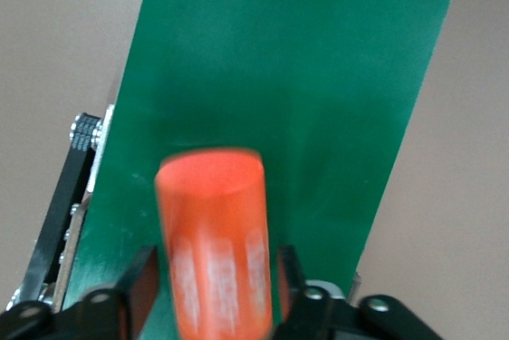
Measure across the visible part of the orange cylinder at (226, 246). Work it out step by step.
Physical size ~ 4.2 cm
Edges: (165, 251), (268, 244)
Size in the image = sqrt((268 - 165)**2 + (251 - 244)**2) = 103 px
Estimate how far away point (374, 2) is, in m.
0.172
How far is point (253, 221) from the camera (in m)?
0.135
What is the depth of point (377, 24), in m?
0.174
